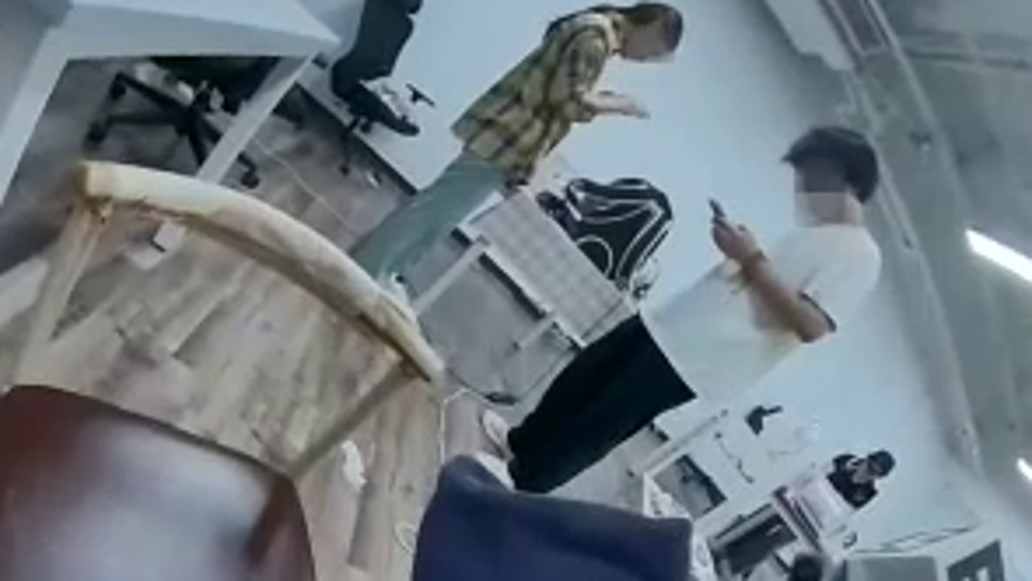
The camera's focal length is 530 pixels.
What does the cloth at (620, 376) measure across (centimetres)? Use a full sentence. Side to side, the width of the cloth at (620, 376) is about 31.9 cm.
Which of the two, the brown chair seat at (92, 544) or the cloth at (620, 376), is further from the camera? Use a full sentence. Of the brown chair seat at (92, 544) and the cloth at (620, 376), the more remote from the camera is the cloth.
